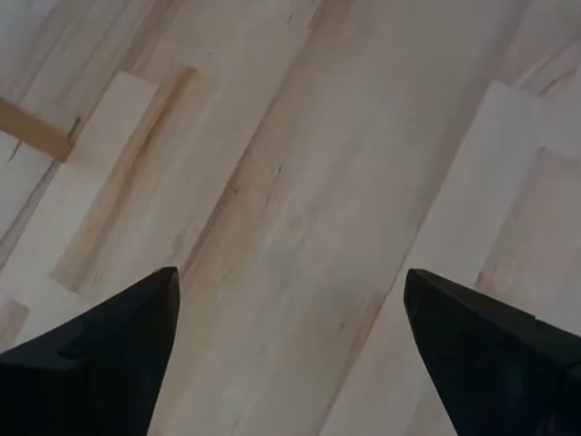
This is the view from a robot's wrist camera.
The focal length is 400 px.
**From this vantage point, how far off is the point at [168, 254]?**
That's 287 mm.

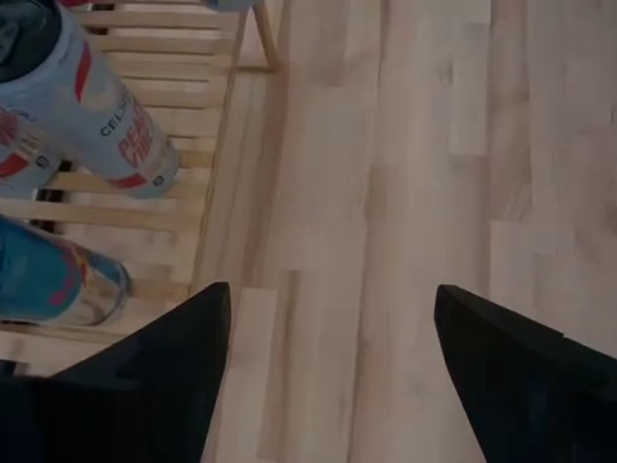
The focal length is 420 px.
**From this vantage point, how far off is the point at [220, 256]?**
That's 479 mm.

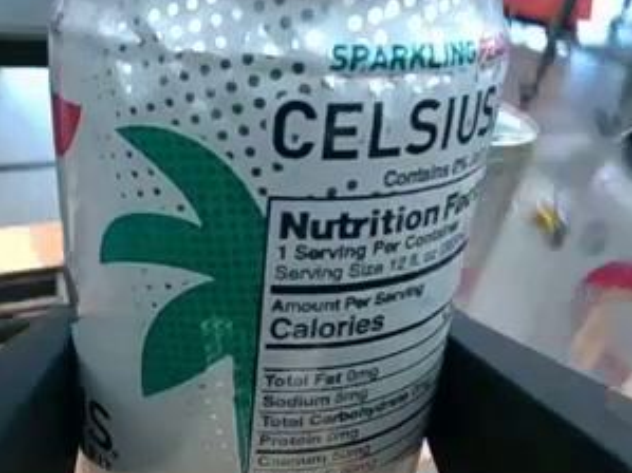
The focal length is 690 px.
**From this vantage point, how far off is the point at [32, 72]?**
That's 3376 mm.

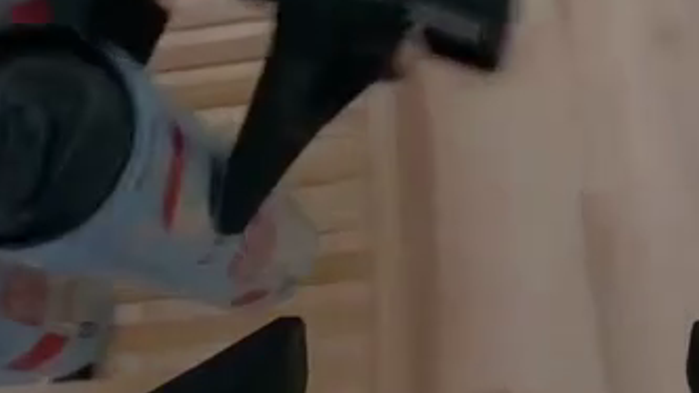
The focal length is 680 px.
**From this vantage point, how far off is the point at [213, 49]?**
That's 404 mm.

